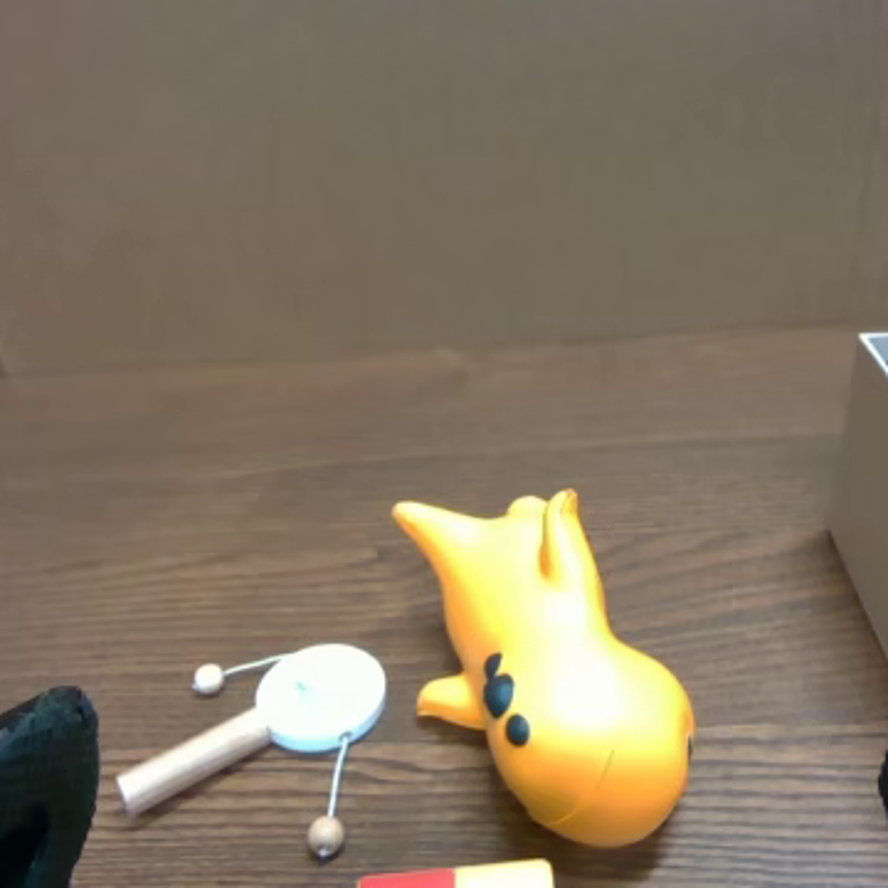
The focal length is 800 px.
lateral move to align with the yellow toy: 2 centimeters to the right
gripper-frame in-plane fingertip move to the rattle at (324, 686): 7 centimeters to the left, 15 centimeters down
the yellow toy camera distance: 24 centimeters
